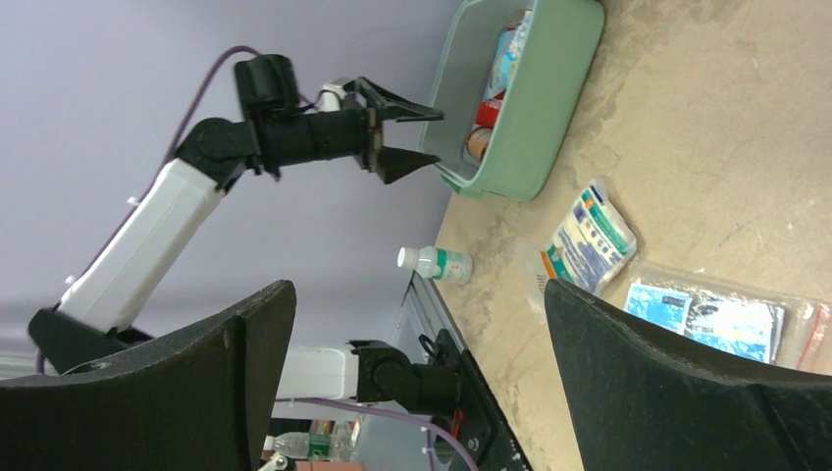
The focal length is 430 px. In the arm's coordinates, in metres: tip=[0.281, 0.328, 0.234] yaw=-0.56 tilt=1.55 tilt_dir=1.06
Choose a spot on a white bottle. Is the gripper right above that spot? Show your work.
White bottle: at (441, 264)
Going straight down, the gripper lands at: (818, 364)
Gap right in the image ≈ -0.330 m
Gap up in the image ≈ 0.242 m
Image right, in the arm's axes = (cos(yaw), sin(yaw)) = (cos(-0.56), sin(-0.56)) = (0.847, -0.531)
Image up, in the arm's axes = (-sin(yaw), cos(yaw)) = (0.531, 0.847)
Move = gap right * image right + gap up * image up = -0.330 * (0.847, -0.531) + 0.242 * (0.531, 0.847) = (-0.151, 0.380) m
Goal = tip + move = (0.281, 0.328) + (-0.151, 0.380) = (0.130, 0.708) m
Length of the move = sqrt((-0.151)^2 + 0.380^2) = 0.409 m
Lined up (within 0.02 m)? 0.409 >= 0.02, so no
